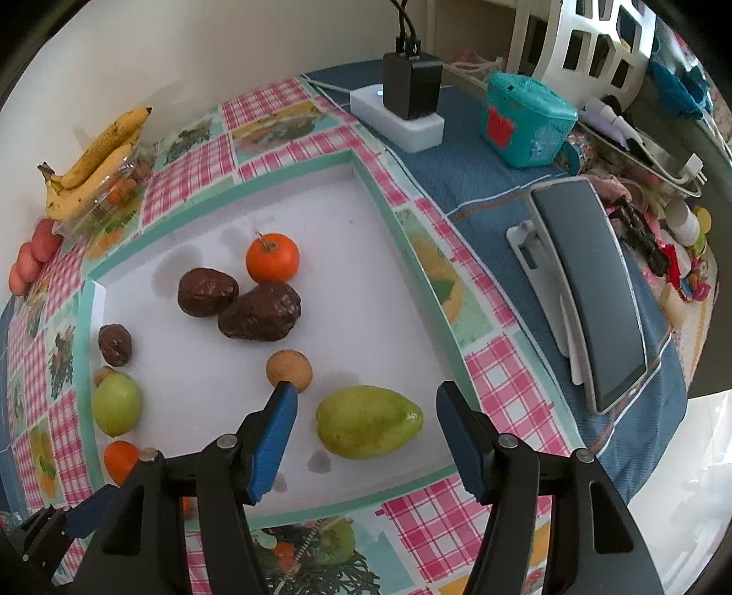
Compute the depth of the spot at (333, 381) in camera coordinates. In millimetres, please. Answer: Its depth is about 161 mm.
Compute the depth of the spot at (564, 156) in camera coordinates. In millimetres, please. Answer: Its depth is about 219 mm.
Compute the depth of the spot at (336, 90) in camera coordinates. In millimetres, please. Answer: Its depth is about 294 mm.
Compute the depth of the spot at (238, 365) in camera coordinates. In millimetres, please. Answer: Its depth is about 167 mm.
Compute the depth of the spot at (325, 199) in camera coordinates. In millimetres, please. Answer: Its depth is about 211 mm.
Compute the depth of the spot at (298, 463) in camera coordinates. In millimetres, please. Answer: Its depth is about 145 mm.
